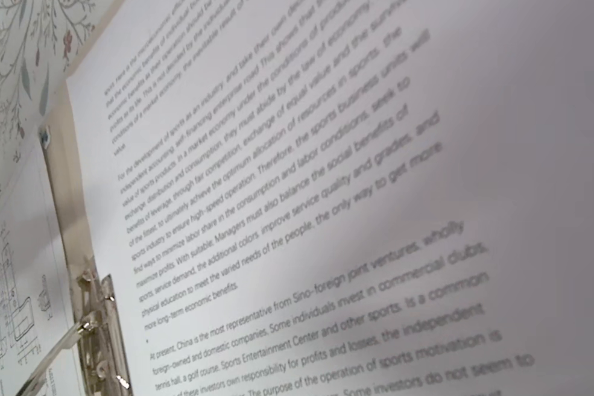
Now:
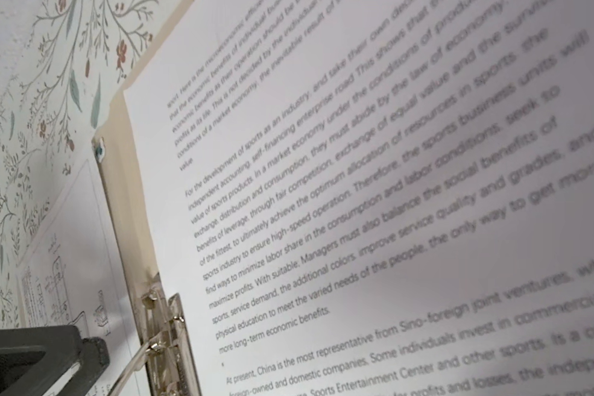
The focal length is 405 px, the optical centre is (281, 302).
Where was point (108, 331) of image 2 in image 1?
[50, 315]
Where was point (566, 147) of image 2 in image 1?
[414, 132]
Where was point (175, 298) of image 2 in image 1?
[107, 279]
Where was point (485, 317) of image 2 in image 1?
[357, 286]
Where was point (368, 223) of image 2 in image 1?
[268, 203]
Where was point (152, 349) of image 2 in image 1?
[85, 328]
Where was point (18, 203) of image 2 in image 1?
out of view
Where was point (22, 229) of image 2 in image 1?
out of view
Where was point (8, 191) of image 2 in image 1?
out of view
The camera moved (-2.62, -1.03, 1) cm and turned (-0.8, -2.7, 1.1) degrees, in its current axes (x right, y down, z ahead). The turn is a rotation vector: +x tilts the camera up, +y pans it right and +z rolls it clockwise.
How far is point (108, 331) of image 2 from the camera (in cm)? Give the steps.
Same point in image 1: (50, 315)
Lens distortion: small
Without the rotation = (50, 315) rotated by (0.8, 2.7, -1.1) degrees = (75, 313)
Shift in x = 75 − 108 = -33 px
Pixels from centre = 75 − 281 = -206 px
Depth = (focal length × move right − pixels from centre × move ahead) / shift = (405 × (-2.62) − (-206) × 1) / (-33) = (-1061.1 − (-206)) / (-33) = -855.1 / (-33) = 25.9 cm
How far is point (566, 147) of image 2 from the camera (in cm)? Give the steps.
Same point in image 1: (414, 132)
Lens distortion: small, but non-square pixels can throw off triangulation
Depth by eye ≈ 9.2 cm
